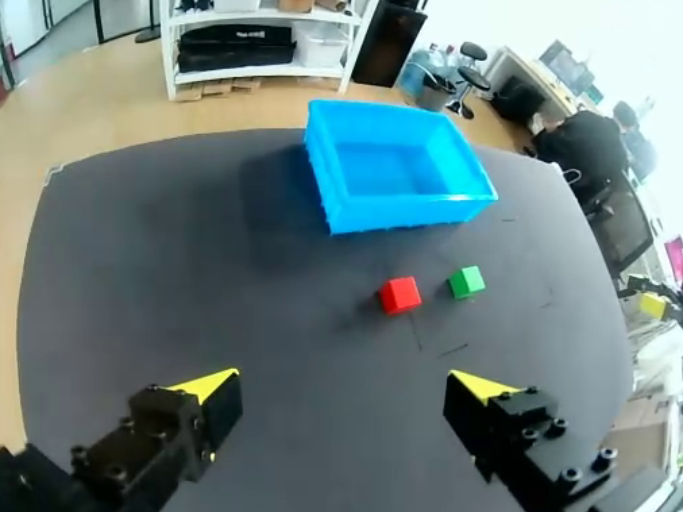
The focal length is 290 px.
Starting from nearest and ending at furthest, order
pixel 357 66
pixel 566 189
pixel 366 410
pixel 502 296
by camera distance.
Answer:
pixel 366 410, pixel 502 296, pixel 566 189, pixel 357 66

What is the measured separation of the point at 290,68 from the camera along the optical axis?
1.445 meters

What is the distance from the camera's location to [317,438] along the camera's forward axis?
226 millimetres

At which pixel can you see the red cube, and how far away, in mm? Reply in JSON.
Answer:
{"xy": [400, 295], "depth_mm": 280}

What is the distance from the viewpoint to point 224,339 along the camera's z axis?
0.806 ft

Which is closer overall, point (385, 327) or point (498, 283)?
point (385, 327)

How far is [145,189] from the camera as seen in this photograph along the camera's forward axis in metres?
0.288

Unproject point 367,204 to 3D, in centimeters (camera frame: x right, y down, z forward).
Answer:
(2.5, -4.9, 27.0)

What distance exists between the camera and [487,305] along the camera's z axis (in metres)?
0.340

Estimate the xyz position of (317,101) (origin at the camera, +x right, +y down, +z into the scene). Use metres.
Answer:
(-0.029, -0.193, 0.318)

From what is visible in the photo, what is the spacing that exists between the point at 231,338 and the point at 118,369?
0.127 meters

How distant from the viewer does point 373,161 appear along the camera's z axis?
390 millimetres

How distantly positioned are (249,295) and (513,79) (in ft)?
9.763

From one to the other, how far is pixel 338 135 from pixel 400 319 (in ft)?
0.851

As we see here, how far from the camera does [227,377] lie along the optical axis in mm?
94

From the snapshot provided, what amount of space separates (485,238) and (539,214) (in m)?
0.220

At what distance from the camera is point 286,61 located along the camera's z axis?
1.428 metres

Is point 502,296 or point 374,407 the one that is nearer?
point 374,407
